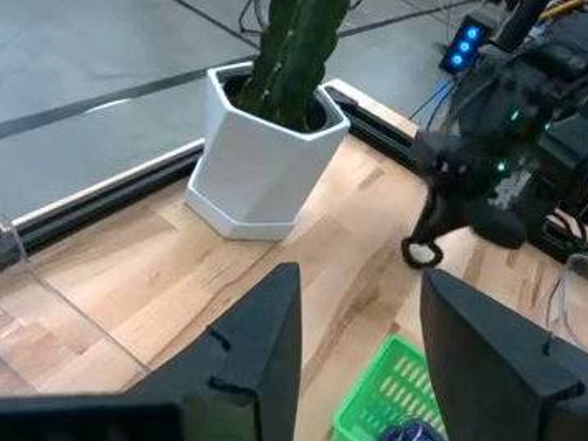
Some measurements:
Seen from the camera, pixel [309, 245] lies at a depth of 535 millimetres.
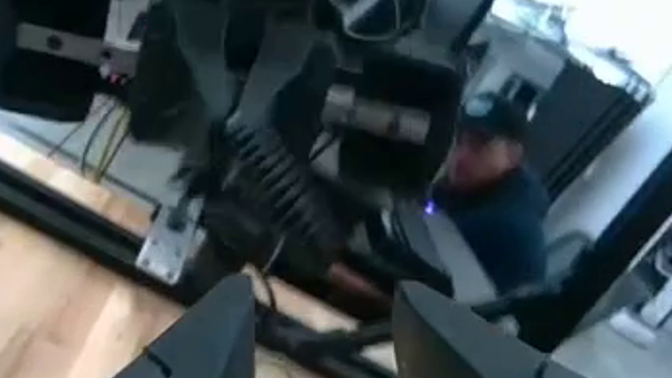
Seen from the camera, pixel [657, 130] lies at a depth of 3272 millimetres.
